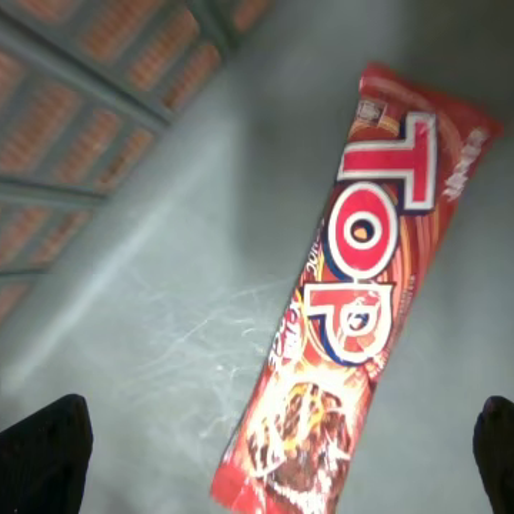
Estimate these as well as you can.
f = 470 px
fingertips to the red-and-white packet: 4.5 inches.
